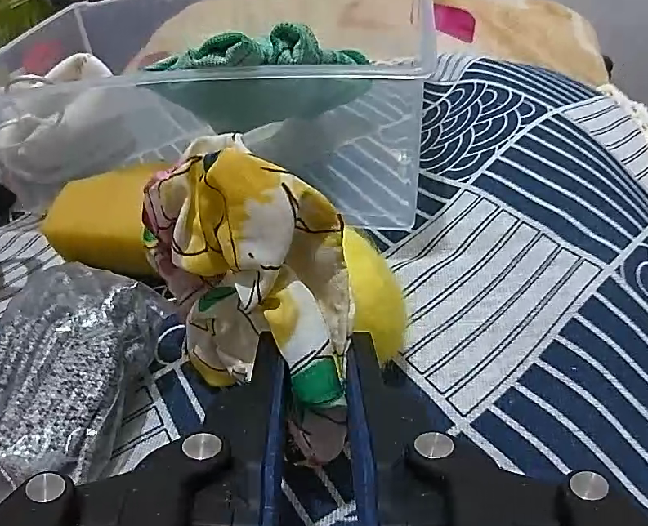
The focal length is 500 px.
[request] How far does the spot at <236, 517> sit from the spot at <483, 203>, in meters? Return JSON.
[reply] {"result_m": 0.163}
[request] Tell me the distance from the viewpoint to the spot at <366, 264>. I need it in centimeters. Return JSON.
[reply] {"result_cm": 13.6}
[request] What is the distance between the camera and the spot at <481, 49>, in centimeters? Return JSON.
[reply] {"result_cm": 64.3}
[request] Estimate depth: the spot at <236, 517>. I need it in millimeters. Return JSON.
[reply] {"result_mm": 67}
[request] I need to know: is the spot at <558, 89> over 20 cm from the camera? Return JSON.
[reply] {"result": true}
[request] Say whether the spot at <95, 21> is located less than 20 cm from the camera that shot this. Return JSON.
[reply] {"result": false}
